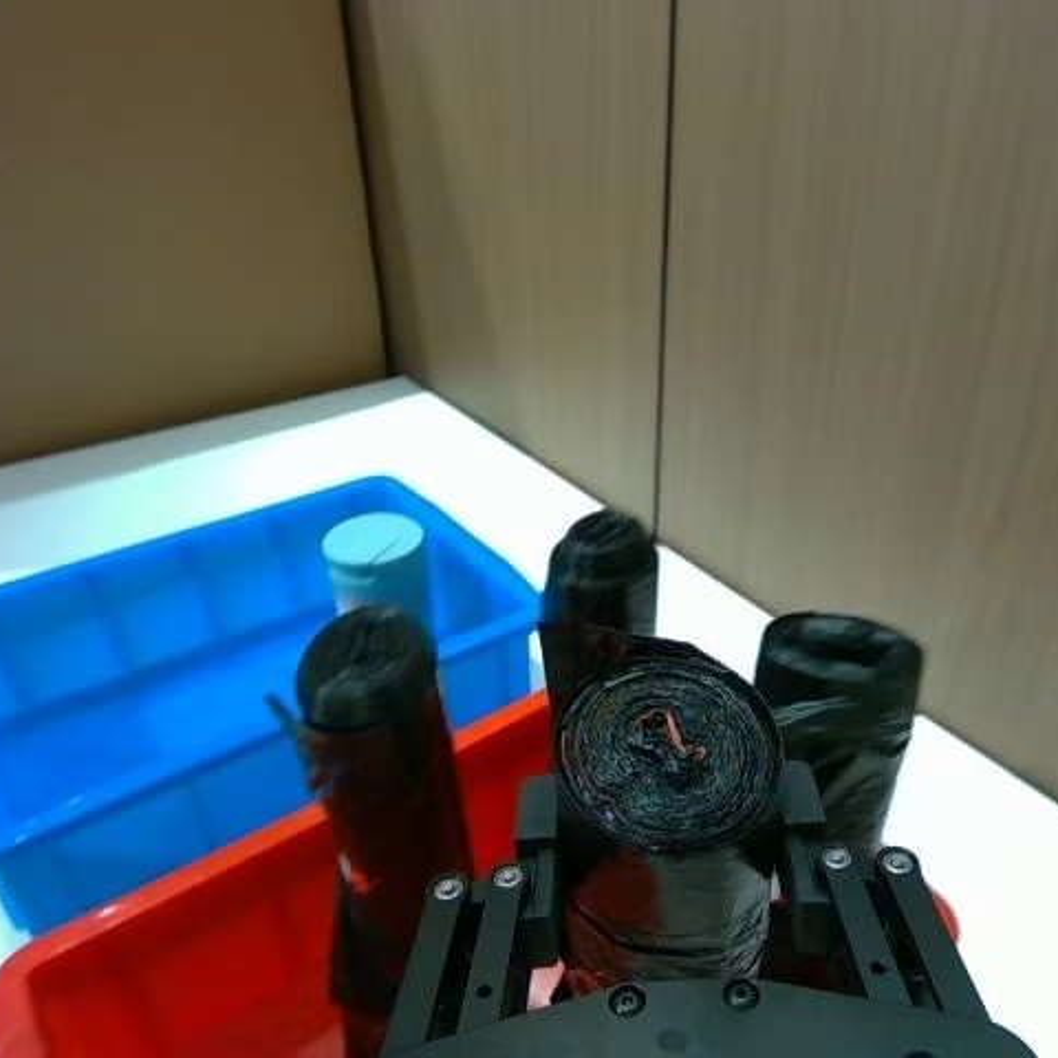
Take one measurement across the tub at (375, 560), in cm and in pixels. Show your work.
Physical size ~ 4.7 cm
Edge pixels: (328, 574), (427, 568)
Size in pixels = sqrt((427 - 328)**2 + (574 - 568)**2) = 99 px
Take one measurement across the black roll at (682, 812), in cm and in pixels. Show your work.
Physical size ~ 3.5 cm
Edge pixels: (560, 812), (774, 812)
Size in pixels = 774 - 560 = 214 px
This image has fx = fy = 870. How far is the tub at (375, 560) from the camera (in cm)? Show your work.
Distance from the camera = focal length * physical size / size in pixels = 870 * 4.7 / 99 = 41.3 cm
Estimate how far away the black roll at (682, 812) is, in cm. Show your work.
Distance from the camera = focal length * physical size / size in pixels = 870 * 3.5 / 214 = 14.2 cm
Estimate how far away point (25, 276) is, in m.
0.63
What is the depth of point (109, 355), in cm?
68.8
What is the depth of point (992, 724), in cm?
42.7
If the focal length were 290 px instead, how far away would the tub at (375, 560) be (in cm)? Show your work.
Distance from the camera = focal length * physical size / size in pixels = 290 * 4.7 / 99 = 13.8 cm
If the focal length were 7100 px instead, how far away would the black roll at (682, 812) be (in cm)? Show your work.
Distance from the camera = focal length * physical size / size in pixels = 7100 * 3.5 / 214 = 116.1 cm
